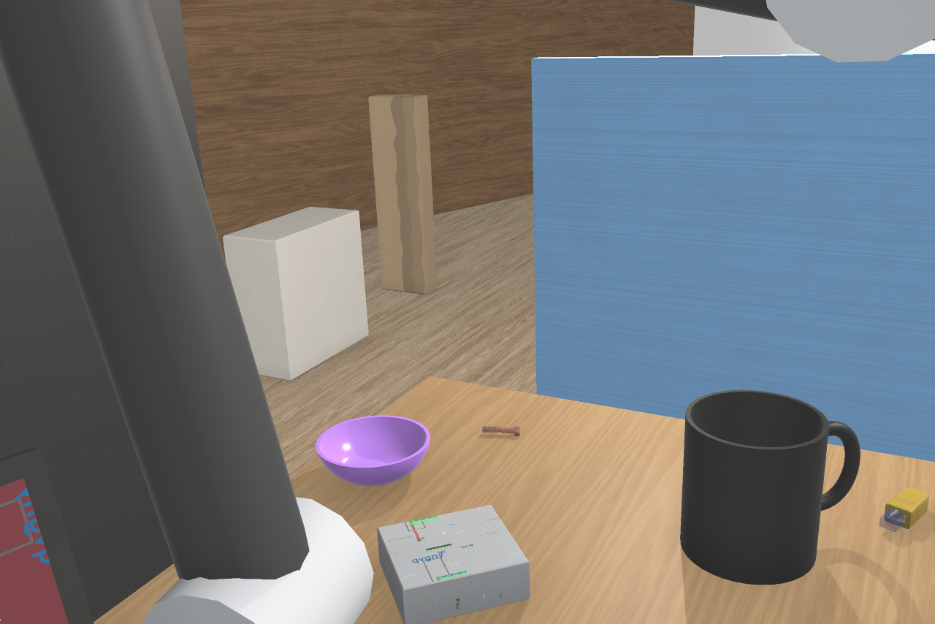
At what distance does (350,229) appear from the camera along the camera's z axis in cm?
279.3

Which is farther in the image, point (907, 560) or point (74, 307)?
point (74, 307)

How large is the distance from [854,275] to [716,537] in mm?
515

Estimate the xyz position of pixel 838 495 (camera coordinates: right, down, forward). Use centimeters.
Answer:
(25.2, 12.5, 61.2)

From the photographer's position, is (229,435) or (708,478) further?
(708,478)

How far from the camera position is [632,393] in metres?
1.144

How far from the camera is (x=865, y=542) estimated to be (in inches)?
23.98

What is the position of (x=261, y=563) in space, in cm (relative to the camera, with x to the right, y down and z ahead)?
(-8.8, 10.7, 38.5)

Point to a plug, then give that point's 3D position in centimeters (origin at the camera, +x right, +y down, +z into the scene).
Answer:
(904,509), at (30.1, 13.6, 62.0)

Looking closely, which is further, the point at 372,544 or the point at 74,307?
the point at 74,307

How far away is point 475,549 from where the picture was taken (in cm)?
57.0

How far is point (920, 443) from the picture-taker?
99.9 cm

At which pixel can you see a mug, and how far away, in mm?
(757, 488), 549 mm

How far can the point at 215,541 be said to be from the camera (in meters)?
0.377

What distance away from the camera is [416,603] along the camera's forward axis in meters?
0.540

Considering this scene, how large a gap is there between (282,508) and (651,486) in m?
0.374

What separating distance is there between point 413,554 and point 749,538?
21.0cm

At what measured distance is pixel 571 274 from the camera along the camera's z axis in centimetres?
113.3

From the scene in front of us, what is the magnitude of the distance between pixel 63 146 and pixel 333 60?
12.838 feet
